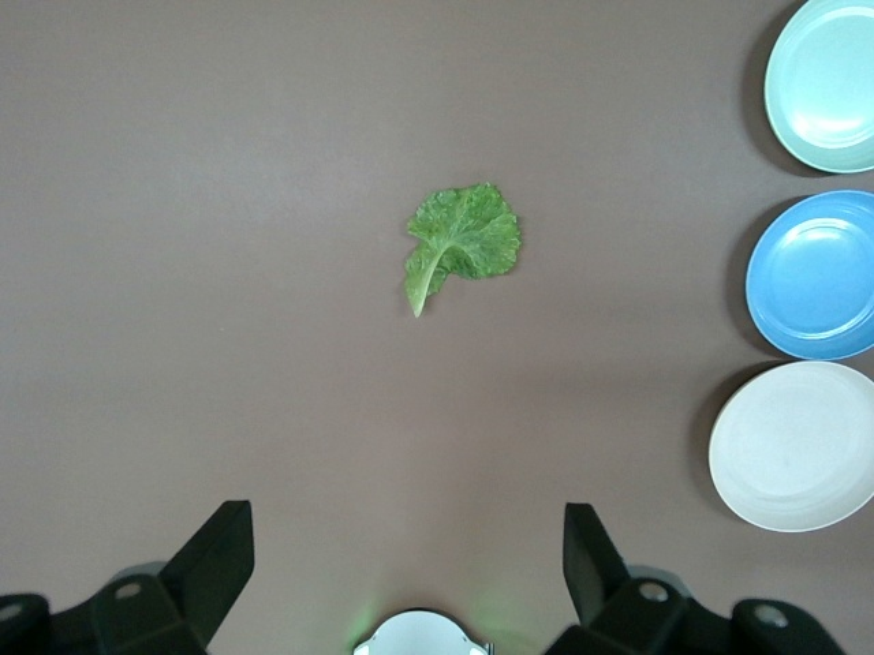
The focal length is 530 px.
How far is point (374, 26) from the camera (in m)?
0.593
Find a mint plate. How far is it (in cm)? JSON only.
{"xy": [826, 83], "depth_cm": 58.1}
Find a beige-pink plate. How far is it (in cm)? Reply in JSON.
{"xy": [792, 449], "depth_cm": 66.6}
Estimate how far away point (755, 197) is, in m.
0.618
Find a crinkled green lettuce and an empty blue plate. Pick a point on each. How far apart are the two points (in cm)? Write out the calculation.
Crinkled green lettuce: at (460, 239), depth ≈ 61.9 cm
Empty blue plate: at (818, 273), depth ≈ 62.3 cm
Gap across the image ≈ 42.7 cm
Depth gap = 62.3 − 61.9 = 0.4 cm
Straight-line distance = √(gap across the image² + depth gap²) = √(42.7² + 0.4²) = 42.7 cm
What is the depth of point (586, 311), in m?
0.649
